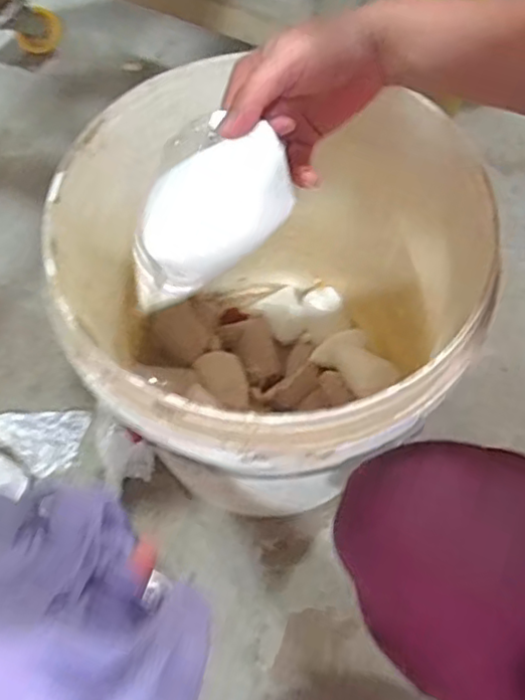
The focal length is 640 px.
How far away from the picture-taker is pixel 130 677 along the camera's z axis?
0.841 ft

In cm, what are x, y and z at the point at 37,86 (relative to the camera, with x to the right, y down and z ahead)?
(-36.3, -42.5, 94.9)

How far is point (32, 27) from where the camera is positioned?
946mm

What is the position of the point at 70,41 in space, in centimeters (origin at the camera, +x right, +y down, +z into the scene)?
(-31.8, -51.2, 96.8)

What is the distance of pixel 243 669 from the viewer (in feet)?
2.124

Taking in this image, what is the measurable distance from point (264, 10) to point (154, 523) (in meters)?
0.585

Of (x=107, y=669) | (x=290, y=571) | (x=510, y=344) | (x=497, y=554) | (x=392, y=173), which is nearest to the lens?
(x=107, y=669)

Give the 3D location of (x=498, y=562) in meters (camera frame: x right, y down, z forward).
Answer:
(0.134, 0.118, 0.407)

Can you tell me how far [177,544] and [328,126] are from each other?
18.14 inches

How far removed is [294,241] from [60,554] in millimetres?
471

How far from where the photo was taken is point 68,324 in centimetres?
38.6

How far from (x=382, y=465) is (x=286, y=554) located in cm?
29.2

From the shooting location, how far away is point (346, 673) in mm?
651

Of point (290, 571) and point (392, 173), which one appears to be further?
point (290, 571)

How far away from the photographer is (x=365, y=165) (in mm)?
564

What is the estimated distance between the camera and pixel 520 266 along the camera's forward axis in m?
0.816

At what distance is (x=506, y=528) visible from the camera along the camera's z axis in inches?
16.28

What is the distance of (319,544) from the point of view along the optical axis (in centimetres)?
69.2

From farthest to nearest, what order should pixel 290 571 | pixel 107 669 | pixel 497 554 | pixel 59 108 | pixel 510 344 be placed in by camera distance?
pixel 59 108 → pixel 510 344 → pixel 290 571 → pixel 497 554 → pixel 107 669

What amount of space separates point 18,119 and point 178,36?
29.4cm

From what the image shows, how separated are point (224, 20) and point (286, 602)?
64.1cm

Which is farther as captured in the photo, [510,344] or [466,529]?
[510,344]

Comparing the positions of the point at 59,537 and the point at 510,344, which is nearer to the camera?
the point at 59,537
